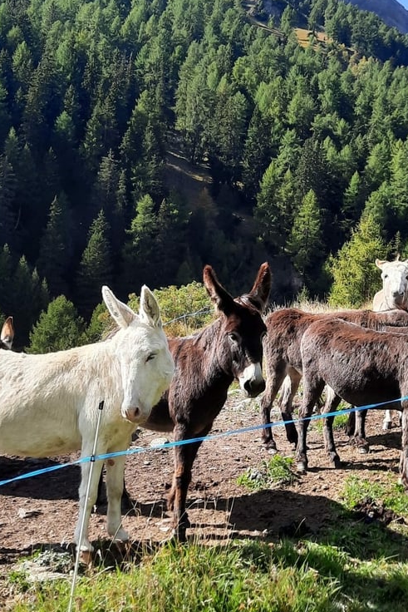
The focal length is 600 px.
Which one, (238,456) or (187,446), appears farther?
(238,456)

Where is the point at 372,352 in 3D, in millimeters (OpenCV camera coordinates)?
(1997, 544, 7009)

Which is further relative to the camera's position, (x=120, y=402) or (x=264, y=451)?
(x=264, y=451)

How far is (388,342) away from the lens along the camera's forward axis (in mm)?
7010

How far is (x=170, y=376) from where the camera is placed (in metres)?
5.17

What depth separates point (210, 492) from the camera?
7299mm

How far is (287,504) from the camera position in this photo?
264 inches

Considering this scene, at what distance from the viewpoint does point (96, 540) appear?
601cm

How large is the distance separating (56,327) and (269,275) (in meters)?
49.5

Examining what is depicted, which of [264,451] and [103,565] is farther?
[264,451]

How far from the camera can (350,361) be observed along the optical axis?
713 centimetres

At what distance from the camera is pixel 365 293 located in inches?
2112

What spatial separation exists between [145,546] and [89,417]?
4.09 feet

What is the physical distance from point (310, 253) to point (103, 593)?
245ft

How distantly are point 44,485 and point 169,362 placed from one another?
3704 millimetres

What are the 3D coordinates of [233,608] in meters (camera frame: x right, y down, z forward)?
(0.24, 2.15, 4.66)

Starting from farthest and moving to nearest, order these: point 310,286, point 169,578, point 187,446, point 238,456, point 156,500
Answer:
1. point 310,286
2. point 238,456
3. point 156,500
4. point 187,446
5. point 169,578

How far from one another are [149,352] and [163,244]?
7126cm

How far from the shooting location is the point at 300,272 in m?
78.7

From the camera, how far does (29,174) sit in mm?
76386

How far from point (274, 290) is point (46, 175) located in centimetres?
3310

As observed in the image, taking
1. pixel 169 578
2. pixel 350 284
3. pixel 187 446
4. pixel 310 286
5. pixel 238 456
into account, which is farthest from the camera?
pixel 310 286

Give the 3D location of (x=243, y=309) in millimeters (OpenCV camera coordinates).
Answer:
(373, 22, 5567)
